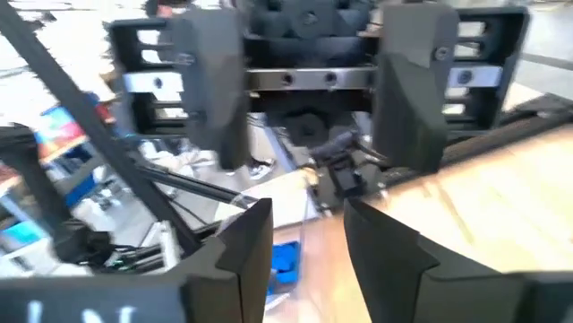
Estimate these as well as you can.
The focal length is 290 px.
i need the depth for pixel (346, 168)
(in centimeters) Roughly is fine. 52
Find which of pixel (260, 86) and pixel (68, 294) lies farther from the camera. pixel (260, 86)
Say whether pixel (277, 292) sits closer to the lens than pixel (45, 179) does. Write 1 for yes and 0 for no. 1
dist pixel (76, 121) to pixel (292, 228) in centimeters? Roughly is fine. 42
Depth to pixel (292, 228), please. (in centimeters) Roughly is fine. 55
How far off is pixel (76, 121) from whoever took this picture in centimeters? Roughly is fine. 49
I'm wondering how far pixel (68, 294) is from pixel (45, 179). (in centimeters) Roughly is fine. 73
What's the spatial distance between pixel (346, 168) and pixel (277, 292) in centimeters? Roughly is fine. 24
